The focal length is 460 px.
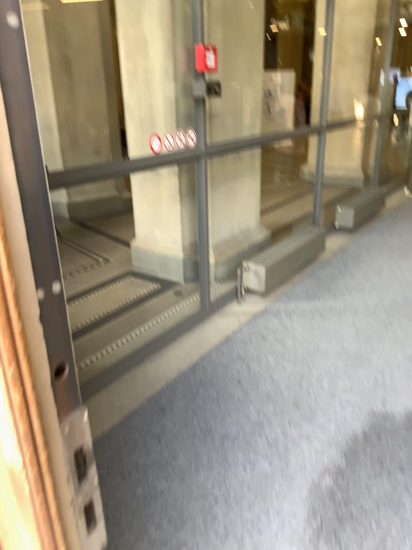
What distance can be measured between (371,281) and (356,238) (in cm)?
127

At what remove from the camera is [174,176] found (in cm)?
369

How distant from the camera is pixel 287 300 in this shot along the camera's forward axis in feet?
11.5

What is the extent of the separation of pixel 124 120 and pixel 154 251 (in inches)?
44.3

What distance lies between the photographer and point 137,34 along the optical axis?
11.1 feet

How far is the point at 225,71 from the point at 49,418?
357 cm

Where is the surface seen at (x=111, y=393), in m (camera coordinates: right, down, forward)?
(-0.51, 0.64, 2.45)

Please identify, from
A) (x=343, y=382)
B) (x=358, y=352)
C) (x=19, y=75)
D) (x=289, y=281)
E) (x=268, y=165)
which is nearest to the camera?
(x=19, y=75)

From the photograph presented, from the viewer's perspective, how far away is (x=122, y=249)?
4848mm

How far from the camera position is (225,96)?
3.62 meters

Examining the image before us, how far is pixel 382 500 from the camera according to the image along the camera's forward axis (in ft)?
5.83

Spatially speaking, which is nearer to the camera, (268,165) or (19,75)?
(19,75)

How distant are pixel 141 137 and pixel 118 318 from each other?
1475 millimetres

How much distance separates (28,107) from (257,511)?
1.74m

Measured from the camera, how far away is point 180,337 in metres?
3.00

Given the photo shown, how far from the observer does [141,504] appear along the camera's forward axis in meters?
1.78

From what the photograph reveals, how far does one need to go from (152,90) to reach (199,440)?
2.61 m

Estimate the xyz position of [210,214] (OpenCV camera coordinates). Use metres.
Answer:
(0.03, -0.48, 3.77)

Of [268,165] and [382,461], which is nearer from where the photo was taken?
[382,461]

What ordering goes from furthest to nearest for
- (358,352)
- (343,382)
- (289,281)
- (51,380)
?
(289,281) → (358,352) → (343,382) → (51,380)

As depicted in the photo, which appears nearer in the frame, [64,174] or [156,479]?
[156,479]

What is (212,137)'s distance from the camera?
3516 millimetres

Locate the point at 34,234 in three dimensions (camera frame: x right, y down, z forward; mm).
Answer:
(-157, -36, 414)
